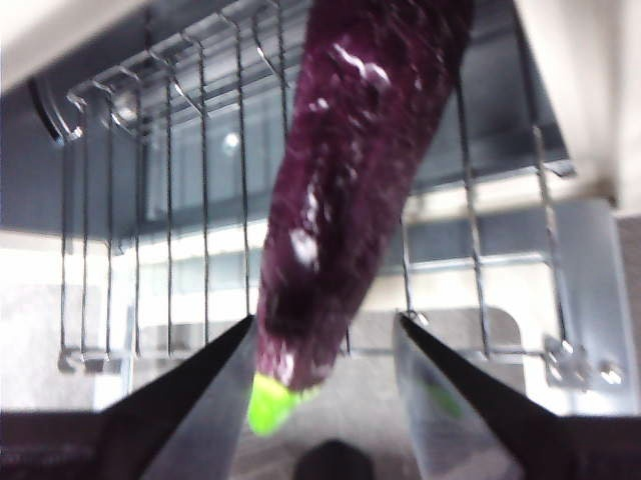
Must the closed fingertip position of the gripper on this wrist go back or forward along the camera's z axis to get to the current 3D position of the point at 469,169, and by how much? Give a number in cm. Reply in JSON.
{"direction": "forward", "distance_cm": 4.9}

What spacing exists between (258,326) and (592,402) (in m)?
0.137

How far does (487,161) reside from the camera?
181 millimetres

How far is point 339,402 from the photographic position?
24.1 centimetres

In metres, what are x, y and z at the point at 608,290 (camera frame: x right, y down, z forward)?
(0.110, 0.021, 0.179)

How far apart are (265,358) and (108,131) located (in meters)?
0.212

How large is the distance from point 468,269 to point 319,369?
0.105 meters

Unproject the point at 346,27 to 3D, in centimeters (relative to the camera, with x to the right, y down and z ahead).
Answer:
(0.4, -5.4, 11.6)

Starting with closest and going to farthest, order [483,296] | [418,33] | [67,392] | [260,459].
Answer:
[418,33]
[483,296]
[260,459]
[67,392]

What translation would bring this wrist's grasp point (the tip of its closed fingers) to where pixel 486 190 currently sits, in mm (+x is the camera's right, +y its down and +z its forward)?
(66, -46, 55)

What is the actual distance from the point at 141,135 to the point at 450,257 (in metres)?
0.209

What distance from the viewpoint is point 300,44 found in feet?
0.734

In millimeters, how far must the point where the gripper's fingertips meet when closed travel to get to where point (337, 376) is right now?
119

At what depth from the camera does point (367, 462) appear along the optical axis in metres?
0.229

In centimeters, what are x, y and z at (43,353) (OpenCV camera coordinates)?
(-25.1, 10.2, 40.0)

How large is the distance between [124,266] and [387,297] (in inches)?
6.74

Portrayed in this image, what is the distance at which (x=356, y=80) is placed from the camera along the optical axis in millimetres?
117

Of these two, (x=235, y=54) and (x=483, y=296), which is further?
(x=235, y=54)

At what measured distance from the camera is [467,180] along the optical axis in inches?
7.20

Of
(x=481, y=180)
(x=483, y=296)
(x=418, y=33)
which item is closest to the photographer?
(x=418, y=33)

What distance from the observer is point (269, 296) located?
13.0 cm

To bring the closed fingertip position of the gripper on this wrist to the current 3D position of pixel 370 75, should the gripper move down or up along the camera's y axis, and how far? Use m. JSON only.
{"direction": "up", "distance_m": 0.068}

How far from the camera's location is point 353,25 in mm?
115

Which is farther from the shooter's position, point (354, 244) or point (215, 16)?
point (215, 16)

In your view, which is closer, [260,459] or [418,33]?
[418,33]

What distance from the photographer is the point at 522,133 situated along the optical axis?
0.171 metres

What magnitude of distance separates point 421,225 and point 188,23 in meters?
0.160
